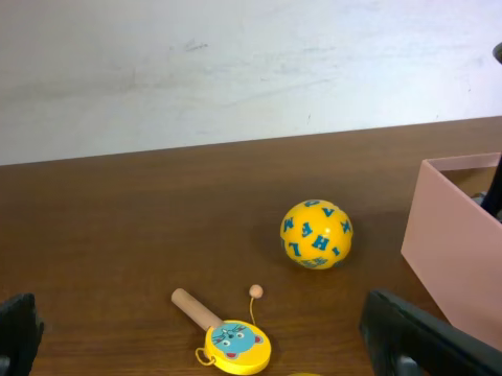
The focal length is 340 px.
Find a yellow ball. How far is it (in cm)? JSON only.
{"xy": [315, 231], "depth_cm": 31.4}
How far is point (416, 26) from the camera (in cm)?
54.2
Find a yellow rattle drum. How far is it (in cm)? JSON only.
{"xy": [236, 350], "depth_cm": 25.1}
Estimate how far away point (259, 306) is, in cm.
30.8
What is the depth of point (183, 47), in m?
0.567
